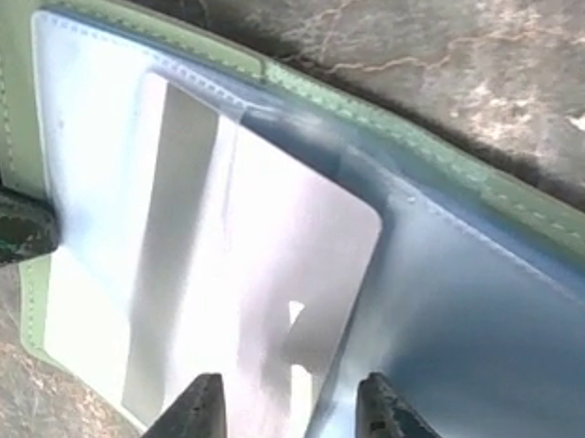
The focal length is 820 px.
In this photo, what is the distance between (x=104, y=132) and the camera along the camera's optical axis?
0.165m

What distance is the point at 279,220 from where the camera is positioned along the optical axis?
145mm

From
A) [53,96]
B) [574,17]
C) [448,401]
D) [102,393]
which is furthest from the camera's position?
[102,393]

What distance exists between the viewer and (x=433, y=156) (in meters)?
0.130

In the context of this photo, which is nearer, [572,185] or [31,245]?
[572,185]

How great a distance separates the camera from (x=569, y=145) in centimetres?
11.9

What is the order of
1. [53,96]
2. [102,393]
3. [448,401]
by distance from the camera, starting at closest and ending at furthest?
1. [448,401]
2. [53,96]
3. [102,393]

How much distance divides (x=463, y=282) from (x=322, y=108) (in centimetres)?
3.7

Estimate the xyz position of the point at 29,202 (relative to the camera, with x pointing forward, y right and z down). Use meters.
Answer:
(0.179, -0.057, -0.003)

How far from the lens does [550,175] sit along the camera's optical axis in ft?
0.401

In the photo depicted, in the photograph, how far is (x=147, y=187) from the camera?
0.162 meters

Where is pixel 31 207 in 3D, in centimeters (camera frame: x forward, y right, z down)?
(17.8, -5.7, -0.2)

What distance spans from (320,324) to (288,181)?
2.7 centimetres

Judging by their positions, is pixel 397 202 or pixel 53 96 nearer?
pixel 397 202

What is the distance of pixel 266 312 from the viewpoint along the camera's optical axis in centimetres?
15.4

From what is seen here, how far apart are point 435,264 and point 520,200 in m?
0.017

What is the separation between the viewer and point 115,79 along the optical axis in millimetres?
158

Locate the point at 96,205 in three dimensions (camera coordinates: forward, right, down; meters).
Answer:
(0.174, -0.041, -0.002)

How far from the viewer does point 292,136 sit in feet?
0.457

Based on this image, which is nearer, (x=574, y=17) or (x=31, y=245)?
(x=574, y=17)

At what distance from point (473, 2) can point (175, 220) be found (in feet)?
0.230

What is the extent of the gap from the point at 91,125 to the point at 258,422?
6.9 cm
